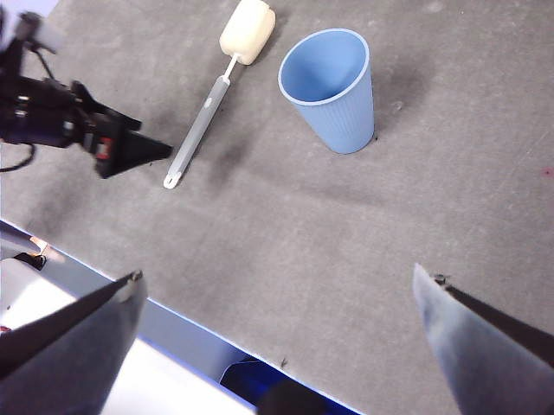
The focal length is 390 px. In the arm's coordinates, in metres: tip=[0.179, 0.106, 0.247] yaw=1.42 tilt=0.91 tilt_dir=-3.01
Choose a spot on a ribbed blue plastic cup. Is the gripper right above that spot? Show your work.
Ribbed blue plastic cup: at (324, 73)
Spot straight below the gripper: (374, 363)
Offset right in the image: about -0.013 m
Offset up in the image: about 0.262 m
Image right, in the arm's axes = (cos(yaw), sin(yaw)) = (cos(1.42), sin(1.42)) = (0.150, 0.989)
Image up, in the arm's axes = (-sin(yaw), cos(yaw)) = (-0.989, 0.150)
Move = offset right * image right + offset up * image up = -0.013 * (0.150, 0.989) + 0.262 * (-0.989, 0.150) = (-0.261, 0.026) m
Target = tip + move = (0.179, 0.106) + (-0.261, 0.026) = (-0.082, 0.132) m
Distance to move = sqrt((-0.261)^2 + 0.026^2) = 0.262 m
Lined up (within 0.02 m)? 0.262 >= 0.02, so no
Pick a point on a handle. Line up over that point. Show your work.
Handle: at (218, 91)
Spot straight below the gripper: (374, 363)
Offset right in the image: about -0.166 m
Offset up in the image: about 0.337 m
Image right, in the arm's axes = (cos(yaw), sin(yaw)) = (cos(1.42), sin(1.42)) = (0.150, 0.989)
Image up, in the arm's axes = (-sin(yaw), cos(yaw)) = (-0.989, 0.150)
Move = offset right * image right + offset up * image up = -0.166 * (0.150, 0.989) + 0.337 * (-0.989, 0.150) = (-0.358, -0.114) m
Target = tip + move = (0.179, 0.106) + (-0.358, -0.114) = (-0.179, -0.008) m
Distance to move = sqrt((-0.358)^2 + (-0.114)^2) = 0.376 m
Lined up before the move (within 0.02 m)? 0.376 >= 0.02, so no
